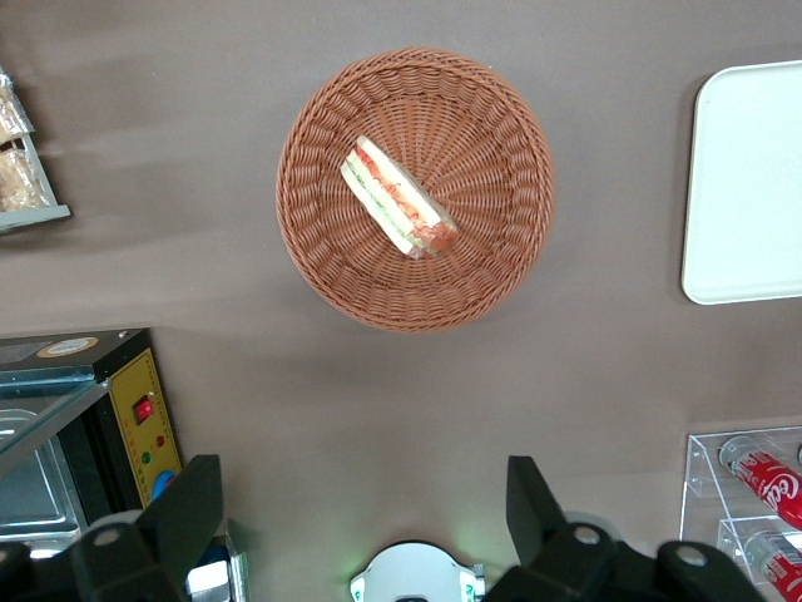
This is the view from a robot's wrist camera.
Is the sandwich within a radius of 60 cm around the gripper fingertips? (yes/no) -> Yes
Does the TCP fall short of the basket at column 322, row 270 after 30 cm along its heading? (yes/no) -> Yes
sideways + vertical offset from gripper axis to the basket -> Left 7.8 cm and up 2.9 cm
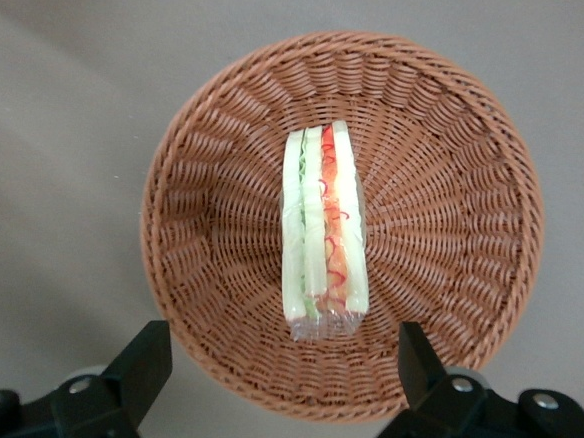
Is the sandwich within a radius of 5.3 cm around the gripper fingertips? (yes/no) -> No
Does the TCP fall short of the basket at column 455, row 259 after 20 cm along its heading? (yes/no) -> No
